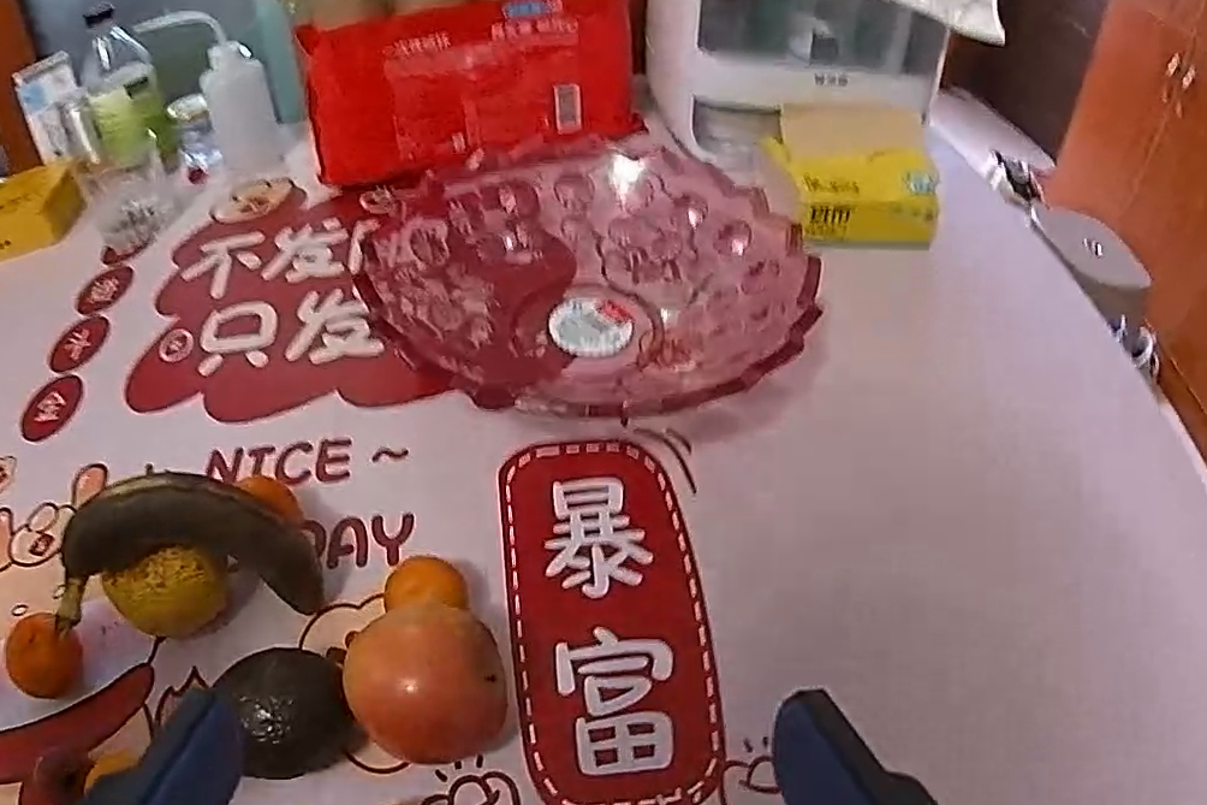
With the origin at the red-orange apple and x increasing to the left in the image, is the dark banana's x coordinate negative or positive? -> Positive.
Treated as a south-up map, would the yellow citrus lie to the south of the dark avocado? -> Yes.
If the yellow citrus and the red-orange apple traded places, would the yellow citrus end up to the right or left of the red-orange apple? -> Right.
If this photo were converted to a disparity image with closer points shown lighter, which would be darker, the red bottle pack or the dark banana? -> The red bottle pack.
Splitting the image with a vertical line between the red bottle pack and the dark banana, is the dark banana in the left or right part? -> Left.
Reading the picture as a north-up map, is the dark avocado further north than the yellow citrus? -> No.
